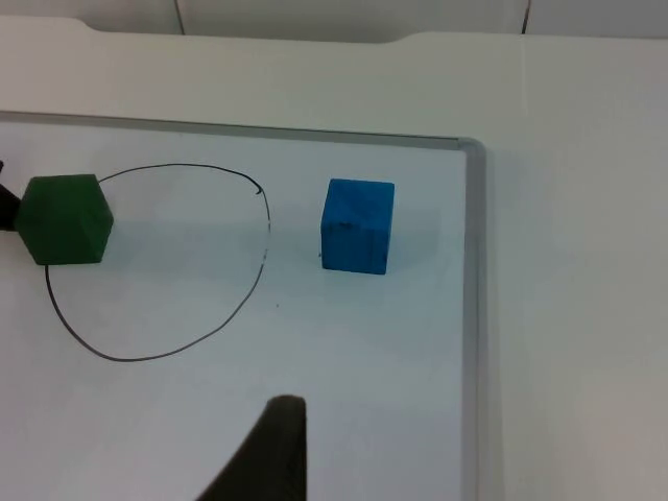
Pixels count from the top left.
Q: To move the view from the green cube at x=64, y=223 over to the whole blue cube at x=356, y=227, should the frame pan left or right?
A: right
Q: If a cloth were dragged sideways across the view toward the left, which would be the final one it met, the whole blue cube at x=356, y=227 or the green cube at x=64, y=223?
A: the green cube
